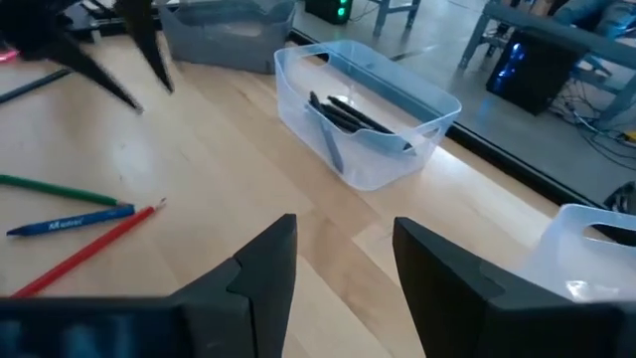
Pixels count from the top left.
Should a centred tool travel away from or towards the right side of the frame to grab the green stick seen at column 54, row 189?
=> Away from.
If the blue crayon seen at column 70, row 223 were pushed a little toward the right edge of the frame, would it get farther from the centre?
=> No.
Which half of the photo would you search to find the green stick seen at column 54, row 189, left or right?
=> Left.
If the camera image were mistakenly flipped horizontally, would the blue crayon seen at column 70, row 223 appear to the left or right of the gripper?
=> Right.
